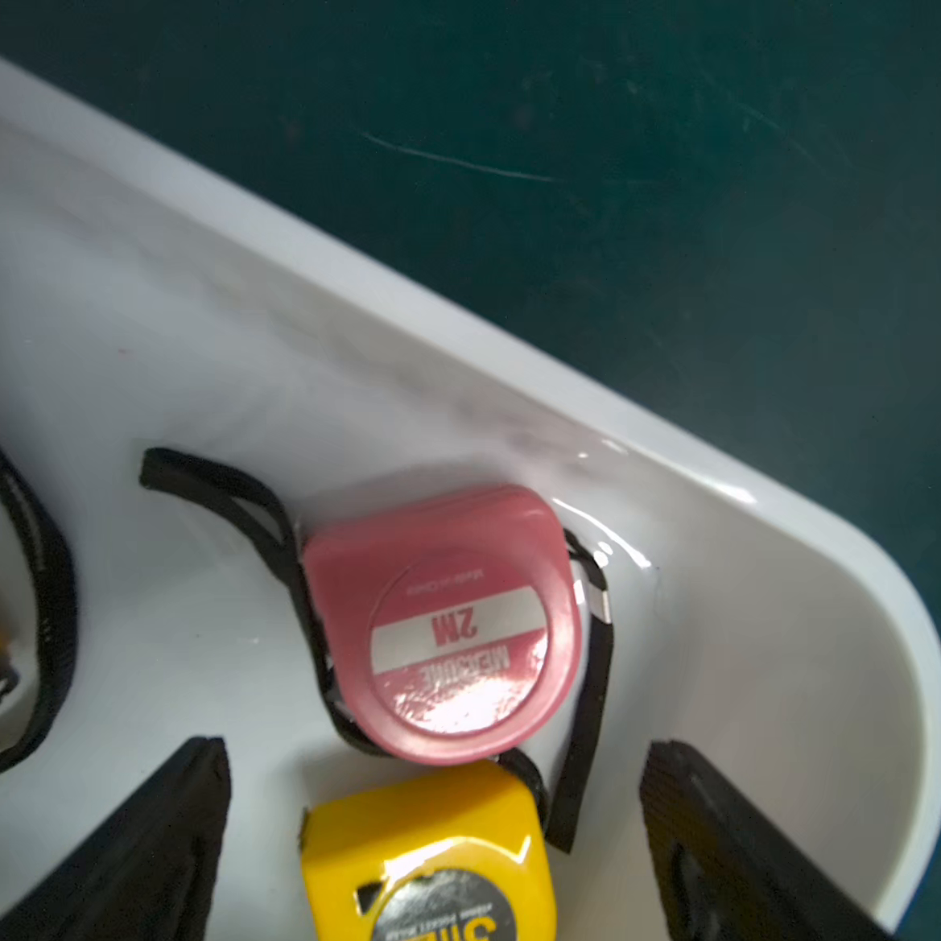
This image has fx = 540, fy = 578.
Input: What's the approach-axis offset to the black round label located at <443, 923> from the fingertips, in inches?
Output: Around 0.3 in forward.
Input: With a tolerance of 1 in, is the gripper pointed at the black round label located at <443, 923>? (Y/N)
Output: N
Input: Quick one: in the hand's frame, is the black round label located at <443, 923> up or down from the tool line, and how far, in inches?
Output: You'd move 2.5 in down.
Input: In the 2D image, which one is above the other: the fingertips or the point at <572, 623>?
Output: The point at <572, 623> appears above the fingertips in the 2D image.
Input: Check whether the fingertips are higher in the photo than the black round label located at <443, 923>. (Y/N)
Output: Y.
